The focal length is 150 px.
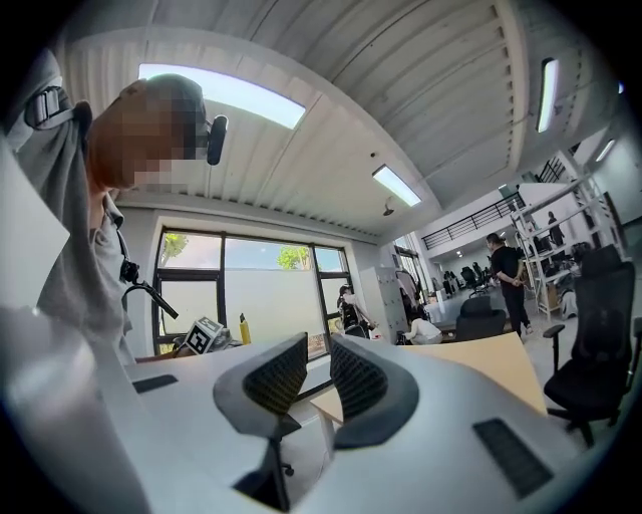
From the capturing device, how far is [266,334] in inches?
83.64

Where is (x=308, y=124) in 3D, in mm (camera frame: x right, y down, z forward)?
(-107, -1329, 1217)

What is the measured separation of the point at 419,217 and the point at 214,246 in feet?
14.06

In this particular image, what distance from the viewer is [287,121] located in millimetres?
902

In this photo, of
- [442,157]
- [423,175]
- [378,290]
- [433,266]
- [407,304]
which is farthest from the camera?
[433,266]

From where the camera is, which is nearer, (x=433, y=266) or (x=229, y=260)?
(x=229, y=260)

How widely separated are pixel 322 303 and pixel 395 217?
101.96 inches

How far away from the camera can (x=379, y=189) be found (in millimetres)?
2310

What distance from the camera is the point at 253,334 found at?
200.7 centimetres

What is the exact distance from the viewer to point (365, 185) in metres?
2.19

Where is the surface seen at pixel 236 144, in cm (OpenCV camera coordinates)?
(-86.3, -119.6, 124.1)

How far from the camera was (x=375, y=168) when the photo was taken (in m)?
1.87

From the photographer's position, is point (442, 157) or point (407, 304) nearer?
point (442, 157)

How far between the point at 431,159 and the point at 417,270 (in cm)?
473.8

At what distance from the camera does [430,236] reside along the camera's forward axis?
5.46 metres

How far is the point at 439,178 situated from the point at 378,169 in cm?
162.6

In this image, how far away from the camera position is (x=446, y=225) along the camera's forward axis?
4.85m

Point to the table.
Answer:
(480, 363)
